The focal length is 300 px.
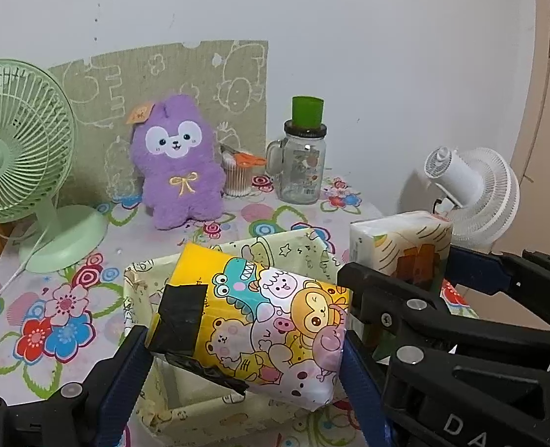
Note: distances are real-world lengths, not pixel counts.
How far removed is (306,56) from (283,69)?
5.7cm

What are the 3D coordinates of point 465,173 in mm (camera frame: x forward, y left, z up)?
(633, -471, 133)

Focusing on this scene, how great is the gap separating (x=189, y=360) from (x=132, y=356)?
2.1cm

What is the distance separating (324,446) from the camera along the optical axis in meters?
0.21

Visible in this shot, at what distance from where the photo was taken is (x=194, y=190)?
452 millimetres

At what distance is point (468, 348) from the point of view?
0.225 feet

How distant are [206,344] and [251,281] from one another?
0.099 feet

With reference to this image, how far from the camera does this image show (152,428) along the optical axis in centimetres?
14.0

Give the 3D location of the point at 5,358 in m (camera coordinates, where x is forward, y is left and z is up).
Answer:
(0.229, 0.327, -0.159)

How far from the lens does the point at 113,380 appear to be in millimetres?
70

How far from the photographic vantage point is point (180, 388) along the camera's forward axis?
228mm

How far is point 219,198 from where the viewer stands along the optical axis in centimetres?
48.9

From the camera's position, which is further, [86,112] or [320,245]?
[86,112]

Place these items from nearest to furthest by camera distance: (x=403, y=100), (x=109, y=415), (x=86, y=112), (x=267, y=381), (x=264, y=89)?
(x=109, y=415), (x=267, y=381), (x=86, y=112), (x=264, y=89), (x=403, y=100)

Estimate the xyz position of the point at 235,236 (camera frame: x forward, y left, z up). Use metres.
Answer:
(0.458, 0.061, -0.019)

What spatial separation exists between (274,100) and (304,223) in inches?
10.03

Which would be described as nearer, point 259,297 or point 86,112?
point 259,297

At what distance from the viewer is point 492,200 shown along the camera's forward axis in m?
0.61

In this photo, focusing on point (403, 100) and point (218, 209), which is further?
point (403, 100)

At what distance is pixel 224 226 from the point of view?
1.569 feet

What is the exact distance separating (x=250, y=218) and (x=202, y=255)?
1.242 ft

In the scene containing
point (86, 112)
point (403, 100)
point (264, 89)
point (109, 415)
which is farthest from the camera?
point (403, 100)

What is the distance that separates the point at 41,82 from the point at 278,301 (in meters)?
0.34
